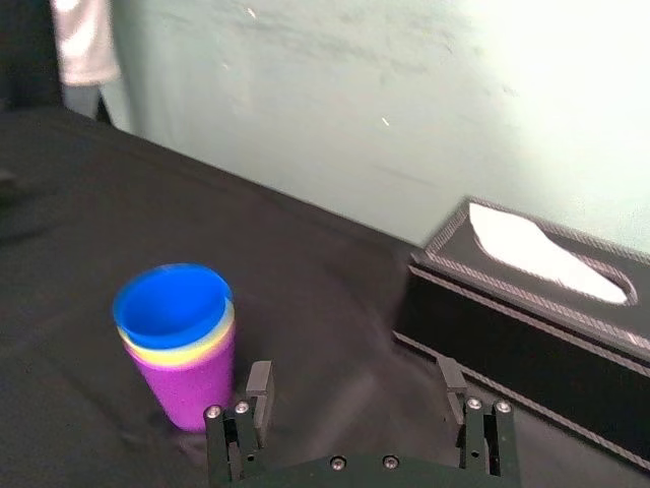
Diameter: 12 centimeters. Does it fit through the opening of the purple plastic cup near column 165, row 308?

no

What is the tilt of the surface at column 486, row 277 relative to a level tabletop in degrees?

1

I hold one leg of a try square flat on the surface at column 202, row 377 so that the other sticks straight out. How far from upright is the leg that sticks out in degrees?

84

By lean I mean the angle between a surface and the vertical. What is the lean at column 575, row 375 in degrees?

1

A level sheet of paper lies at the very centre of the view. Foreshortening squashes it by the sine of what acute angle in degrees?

36

